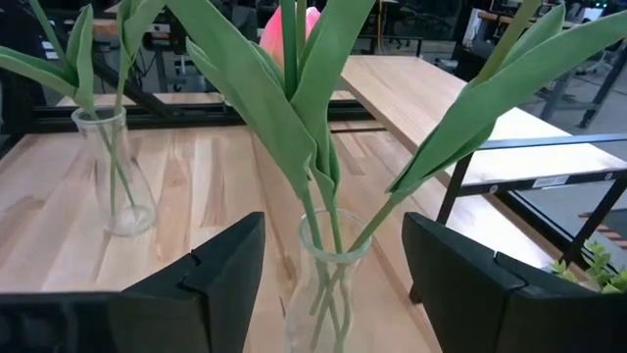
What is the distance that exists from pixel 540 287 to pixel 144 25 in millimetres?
296

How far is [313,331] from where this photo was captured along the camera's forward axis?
0.796ft

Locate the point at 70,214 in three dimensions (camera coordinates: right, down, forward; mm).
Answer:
(-296, 50, 386)

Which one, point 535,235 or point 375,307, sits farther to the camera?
point 535,235

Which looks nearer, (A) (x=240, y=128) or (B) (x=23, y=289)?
(B) (x=23, y=289)

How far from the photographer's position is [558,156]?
294mm

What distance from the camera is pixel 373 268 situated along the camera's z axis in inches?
14.19

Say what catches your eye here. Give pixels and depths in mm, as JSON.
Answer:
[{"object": "vase", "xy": [331, 275], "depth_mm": 200}]

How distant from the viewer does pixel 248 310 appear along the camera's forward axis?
8.6 cm

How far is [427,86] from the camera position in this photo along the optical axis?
45.3cm

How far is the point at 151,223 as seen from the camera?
15.20 inches

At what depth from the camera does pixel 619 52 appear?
262.1 centimetres

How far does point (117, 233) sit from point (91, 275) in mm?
57

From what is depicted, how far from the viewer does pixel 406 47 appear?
4.286 metres

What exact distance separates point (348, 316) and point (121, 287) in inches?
8.97

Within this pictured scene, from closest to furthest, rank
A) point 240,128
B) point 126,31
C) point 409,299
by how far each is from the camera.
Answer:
point 126,31
point 409,299
point 240,128

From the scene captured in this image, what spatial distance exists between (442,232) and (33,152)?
61.6 centimetres

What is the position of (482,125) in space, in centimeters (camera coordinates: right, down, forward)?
(6.3, -1.8, 11.8)
